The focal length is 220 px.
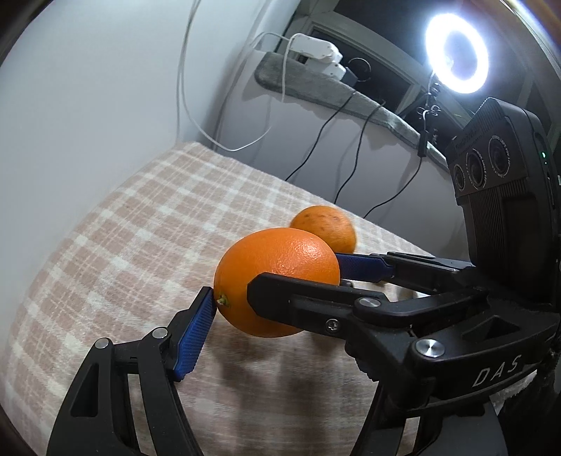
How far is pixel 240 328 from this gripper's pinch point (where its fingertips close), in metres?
0.037

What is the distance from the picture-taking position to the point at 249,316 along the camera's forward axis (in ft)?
0.313

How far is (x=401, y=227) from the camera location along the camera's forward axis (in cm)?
57.0

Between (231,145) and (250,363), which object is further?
(231,145)

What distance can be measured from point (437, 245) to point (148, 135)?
816mm

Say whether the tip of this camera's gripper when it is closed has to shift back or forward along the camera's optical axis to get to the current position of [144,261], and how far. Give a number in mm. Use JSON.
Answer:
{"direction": "forward", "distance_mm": 21}

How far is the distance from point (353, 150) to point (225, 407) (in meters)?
0.513

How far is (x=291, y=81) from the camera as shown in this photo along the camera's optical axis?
0.367 metres

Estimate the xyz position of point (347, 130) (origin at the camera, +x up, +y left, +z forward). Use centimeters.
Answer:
(23.2, -15.9, 42.7)

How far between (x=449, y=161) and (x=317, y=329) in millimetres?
145

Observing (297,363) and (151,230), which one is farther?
(151,230)

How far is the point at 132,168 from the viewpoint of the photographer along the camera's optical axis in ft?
0.672

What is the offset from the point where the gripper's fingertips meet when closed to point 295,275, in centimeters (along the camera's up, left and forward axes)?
(1.5, -0.9, -3.2)

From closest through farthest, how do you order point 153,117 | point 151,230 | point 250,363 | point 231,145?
point 250,363 → point 151,230 → point 153,117 → point 231,145

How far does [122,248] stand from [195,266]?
0.068 meters

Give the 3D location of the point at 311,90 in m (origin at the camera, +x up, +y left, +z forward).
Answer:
(0.299, -0.074, 0.376)

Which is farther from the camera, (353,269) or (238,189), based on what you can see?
(238,189)

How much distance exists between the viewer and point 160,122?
0.220m

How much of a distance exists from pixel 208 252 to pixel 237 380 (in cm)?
11.3

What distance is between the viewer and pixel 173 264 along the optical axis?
163 millimetres

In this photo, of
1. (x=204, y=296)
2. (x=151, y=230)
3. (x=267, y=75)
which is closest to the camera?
(x=204, y=296)

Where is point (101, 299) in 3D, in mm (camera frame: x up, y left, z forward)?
(-48, 125, 111)

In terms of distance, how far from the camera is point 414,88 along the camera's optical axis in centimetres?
82.7

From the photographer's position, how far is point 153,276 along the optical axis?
0.146 metres

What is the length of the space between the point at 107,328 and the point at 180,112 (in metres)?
0.292

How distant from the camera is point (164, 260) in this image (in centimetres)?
16.1

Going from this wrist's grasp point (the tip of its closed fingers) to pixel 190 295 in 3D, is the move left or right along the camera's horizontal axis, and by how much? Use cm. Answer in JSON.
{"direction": "left", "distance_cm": 6.6}
